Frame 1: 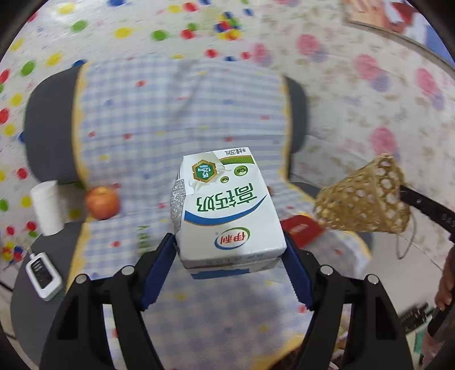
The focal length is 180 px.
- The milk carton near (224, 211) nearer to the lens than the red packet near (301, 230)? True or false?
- true
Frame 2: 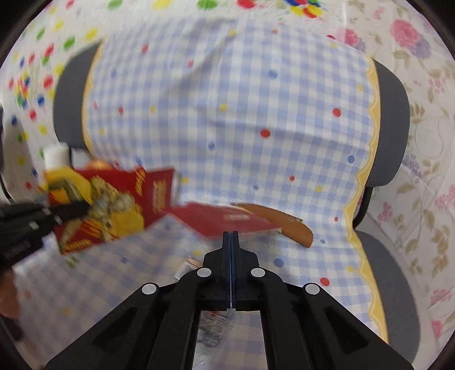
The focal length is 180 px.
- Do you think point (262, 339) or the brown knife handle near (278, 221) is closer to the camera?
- point (262, 339)
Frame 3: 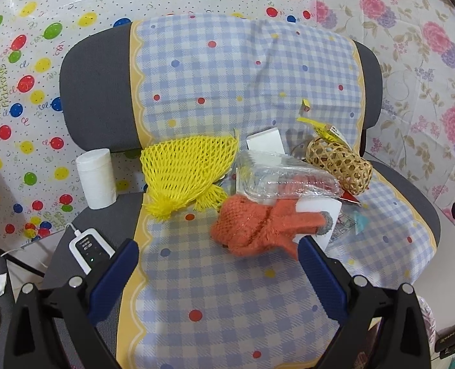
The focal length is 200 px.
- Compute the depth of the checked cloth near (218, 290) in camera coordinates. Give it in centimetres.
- 21.7 cm
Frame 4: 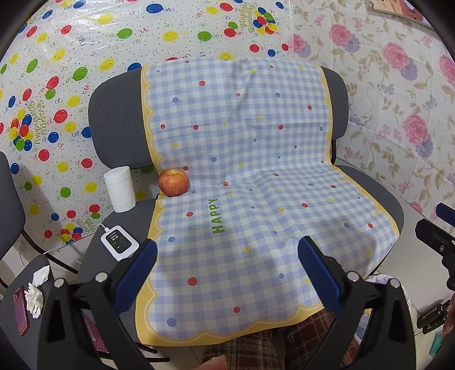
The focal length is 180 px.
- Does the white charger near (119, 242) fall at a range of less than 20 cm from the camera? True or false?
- false
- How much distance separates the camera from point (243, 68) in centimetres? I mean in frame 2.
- 21.4 cm
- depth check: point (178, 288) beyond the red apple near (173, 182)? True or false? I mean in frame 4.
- false
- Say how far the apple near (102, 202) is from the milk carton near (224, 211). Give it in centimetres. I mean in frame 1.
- 31.9 cm
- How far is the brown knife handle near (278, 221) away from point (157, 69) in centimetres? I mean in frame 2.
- 30.9 cm
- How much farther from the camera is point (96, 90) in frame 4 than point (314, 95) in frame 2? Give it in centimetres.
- 10.5 cm
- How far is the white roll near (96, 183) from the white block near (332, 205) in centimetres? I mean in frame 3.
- 38.8 cm
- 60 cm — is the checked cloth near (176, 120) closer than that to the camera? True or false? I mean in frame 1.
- true
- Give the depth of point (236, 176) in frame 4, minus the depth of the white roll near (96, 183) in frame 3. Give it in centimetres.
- 20.6 cm
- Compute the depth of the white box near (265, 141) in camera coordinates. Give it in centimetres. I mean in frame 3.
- 43.5 cm
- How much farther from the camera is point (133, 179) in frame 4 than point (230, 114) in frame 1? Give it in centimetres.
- 17.2 cm
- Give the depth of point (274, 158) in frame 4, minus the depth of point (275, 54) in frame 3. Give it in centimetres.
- 18.8 cm
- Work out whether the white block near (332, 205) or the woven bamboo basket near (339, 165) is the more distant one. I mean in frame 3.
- the woven bamboo basket
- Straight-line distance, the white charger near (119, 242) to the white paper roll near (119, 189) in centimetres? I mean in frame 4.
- 14.4 cm
